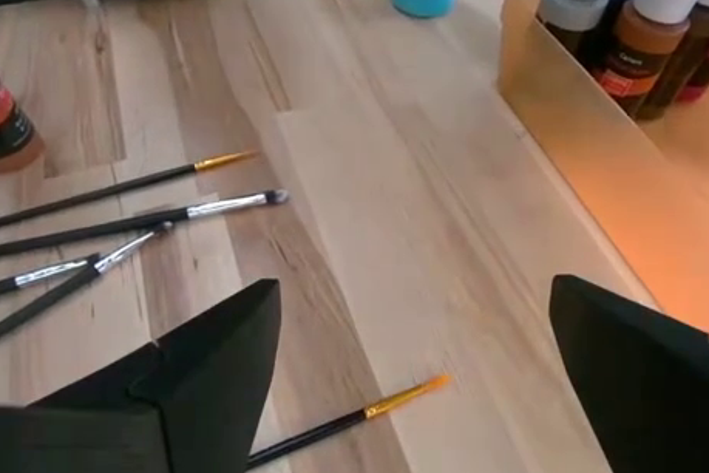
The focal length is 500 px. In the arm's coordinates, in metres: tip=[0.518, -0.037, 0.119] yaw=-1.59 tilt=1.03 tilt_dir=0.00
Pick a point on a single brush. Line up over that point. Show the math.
Single brush: pixel (343, 424)
Where the gripper would land: (409, 438)
Gap right in the image ≈ -0.027 m
Gap up in the image ≈ 0.004 m
Image right, in the arm's axes = (cos(yaw), sin(yaw)) = (cos(-1.59), sin(-1.59)) = (-0.019, -1.000)
Image up, in the arm's axes = (-sin(yaw), cos(yaw)) = (1.000, -0.019)
Move = gap right × image right + gap up × image up = -0.027 × (-0.019, -1.000) + 0.004 × (1.000, -0.019) = (0.005, 0.027) m
Goal = tip + move = (0.518, -0.037) + (0.005, 0.027) = (0.523, -0.010) m
Distance to move = √(0.005² + 0.027²) = 0.027 m
Lined up before the move (within 0.02 m)? 0.027 ≥ 0.02, so no
